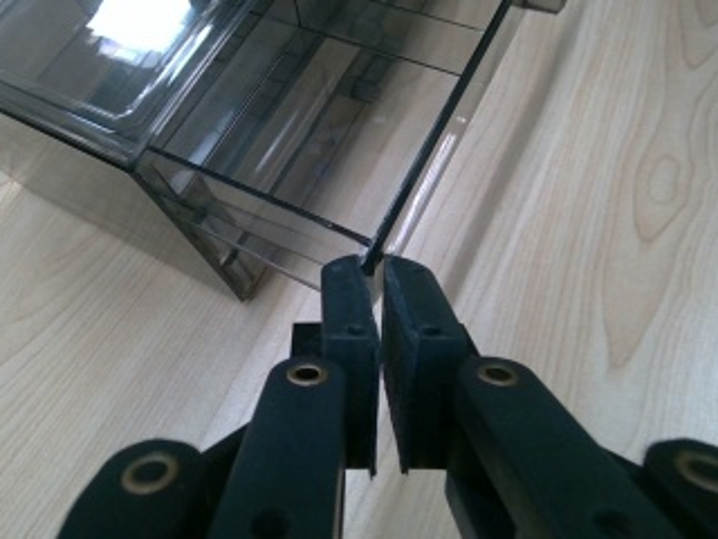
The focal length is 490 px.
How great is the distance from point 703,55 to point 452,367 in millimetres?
249

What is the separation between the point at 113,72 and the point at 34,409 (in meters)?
0.147

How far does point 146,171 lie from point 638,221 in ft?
0.639

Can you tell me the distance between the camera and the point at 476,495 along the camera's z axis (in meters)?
0.070

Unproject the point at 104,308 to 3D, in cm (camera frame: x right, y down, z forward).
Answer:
(-11.0, 1.7, 20.1)

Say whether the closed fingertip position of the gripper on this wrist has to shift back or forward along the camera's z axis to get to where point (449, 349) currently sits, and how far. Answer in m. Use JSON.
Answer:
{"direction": "back", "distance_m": 0.035}

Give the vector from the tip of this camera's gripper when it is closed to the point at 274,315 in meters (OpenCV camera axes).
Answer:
(-0.036, 0.013, 0.087)

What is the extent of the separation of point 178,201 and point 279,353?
0.288ft

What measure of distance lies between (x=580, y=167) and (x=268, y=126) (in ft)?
0.467

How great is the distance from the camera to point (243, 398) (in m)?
0.188

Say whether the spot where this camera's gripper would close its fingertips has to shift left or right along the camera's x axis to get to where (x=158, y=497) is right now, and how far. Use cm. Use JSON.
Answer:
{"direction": "left", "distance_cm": 2.3}

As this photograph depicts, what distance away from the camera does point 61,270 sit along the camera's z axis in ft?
0.682

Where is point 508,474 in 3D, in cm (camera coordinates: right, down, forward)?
(1.7, 2.3, 5.6)

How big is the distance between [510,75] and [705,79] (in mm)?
87

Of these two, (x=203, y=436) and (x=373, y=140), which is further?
(x=373, y=140)

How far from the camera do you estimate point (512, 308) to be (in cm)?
20.0

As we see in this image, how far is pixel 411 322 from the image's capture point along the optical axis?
0.082m

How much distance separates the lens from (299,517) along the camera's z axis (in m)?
0.048

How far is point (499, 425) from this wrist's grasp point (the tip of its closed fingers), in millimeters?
55

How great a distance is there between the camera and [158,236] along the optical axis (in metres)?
0.162

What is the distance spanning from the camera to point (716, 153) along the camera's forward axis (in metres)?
0.223

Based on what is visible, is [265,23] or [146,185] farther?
[265,23]

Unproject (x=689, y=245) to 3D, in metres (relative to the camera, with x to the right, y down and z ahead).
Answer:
(0.134, -0.010, 0.208)

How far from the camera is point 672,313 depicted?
0.198m

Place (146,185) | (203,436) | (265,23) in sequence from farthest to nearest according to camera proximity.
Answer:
1. (203,436)
2. (265,23)
3. (146,185)

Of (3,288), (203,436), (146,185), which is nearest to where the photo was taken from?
(146,185)

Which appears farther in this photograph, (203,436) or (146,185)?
(203,436)
